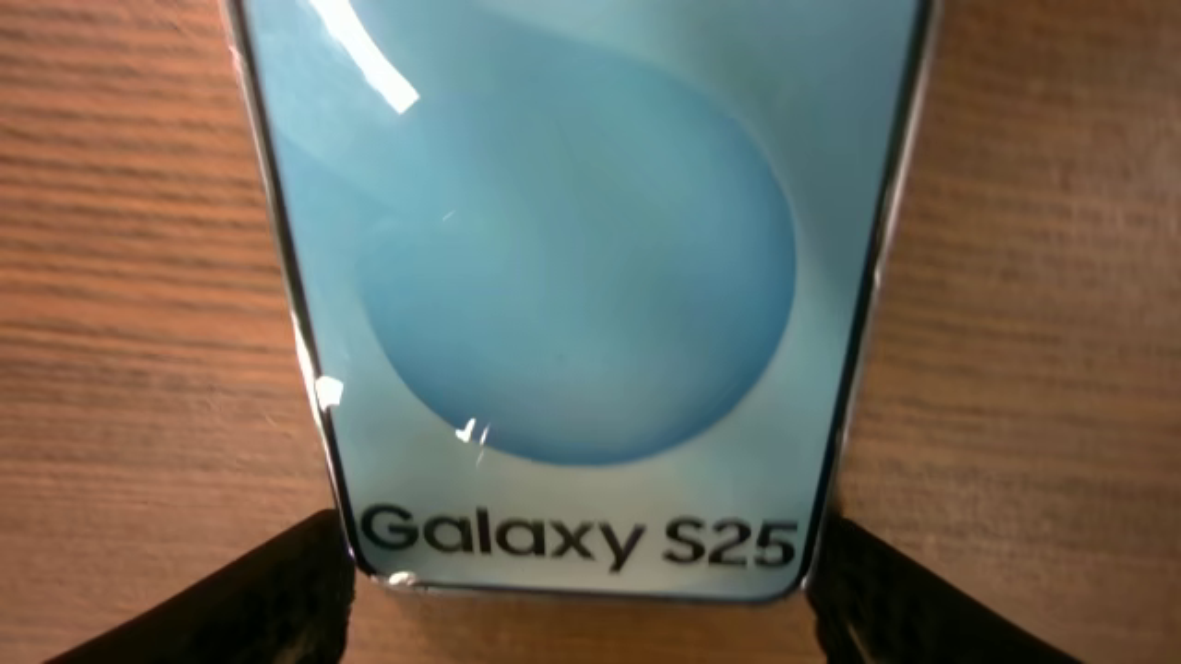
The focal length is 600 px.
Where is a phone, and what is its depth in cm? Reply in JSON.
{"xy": [584, 177], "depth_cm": 6.6}
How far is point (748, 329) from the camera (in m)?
0.073
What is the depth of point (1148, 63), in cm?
6.5
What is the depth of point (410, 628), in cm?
10.7
